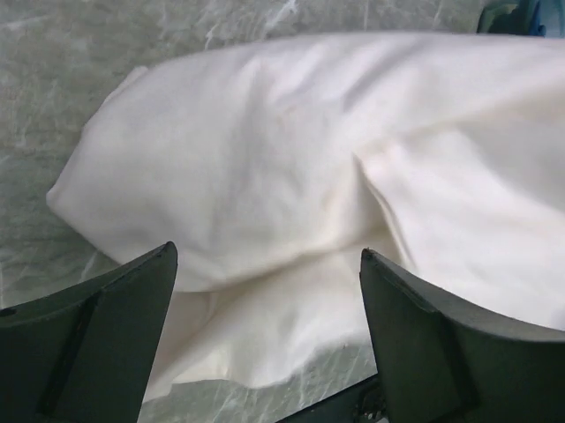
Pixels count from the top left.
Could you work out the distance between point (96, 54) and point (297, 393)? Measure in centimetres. 41.2 cm
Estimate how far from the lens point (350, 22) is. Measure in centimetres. 36.4 cm
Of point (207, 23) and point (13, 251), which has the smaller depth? point (13, 251)
